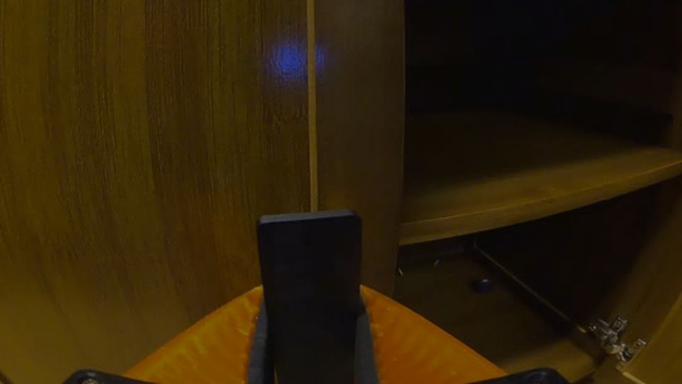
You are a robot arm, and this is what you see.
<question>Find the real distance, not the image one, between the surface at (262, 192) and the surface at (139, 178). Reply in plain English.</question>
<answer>My estimate is 52 millimetres.</answer>
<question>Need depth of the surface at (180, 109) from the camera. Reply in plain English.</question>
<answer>It's about 141 millimetres away.</answer>
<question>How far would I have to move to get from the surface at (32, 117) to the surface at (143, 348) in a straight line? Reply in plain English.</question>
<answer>I get 155 millimetres.</answer>
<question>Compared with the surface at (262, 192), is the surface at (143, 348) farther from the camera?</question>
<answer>Yes</answer>
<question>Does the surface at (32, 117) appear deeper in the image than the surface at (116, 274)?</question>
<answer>No</answer>
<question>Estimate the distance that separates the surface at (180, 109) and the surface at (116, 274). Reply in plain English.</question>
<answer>Roughly 100 millimetres.</answer>
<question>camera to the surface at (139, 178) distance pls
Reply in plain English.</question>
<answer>Looks like 150 millimetres.</answer>
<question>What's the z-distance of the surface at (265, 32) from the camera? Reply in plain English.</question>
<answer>About 134 millimetres.</answer>
